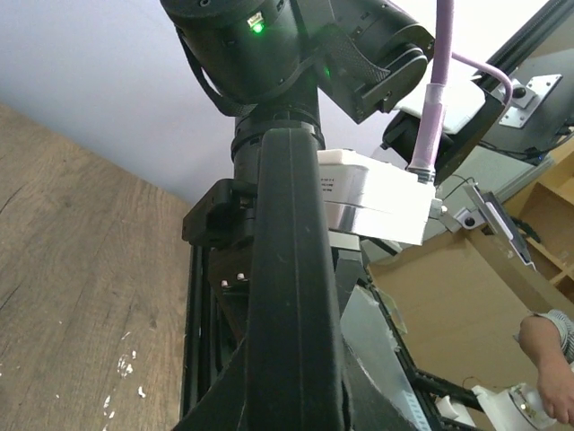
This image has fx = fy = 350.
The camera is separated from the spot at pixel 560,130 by 58.7 cm.
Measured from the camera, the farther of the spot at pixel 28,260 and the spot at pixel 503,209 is the spot at pixel 503,209.
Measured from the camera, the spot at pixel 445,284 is 333.7 cm away.
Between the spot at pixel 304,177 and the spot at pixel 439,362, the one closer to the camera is the spot at pixel 304,177.
